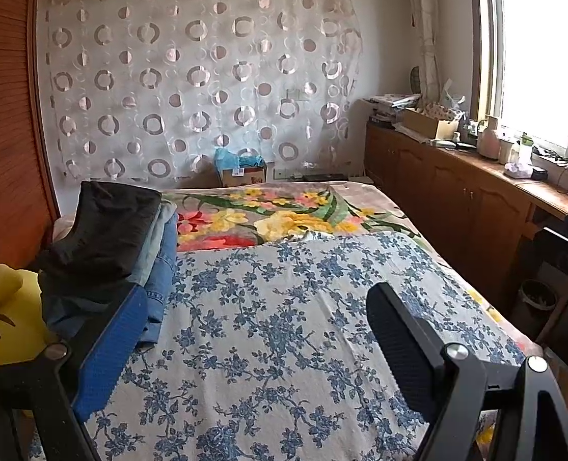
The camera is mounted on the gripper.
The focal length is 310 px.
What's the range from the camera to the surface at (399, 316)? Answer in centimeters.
9.4
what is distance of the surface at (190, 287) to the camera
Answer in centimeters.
49.3
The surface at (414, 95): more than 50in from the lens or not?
yes
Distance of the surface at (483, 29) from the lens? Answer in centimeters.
134.6
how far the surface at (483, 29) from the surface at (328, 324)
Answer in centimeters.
199.9
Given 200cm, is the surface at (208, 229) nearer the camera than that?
yes
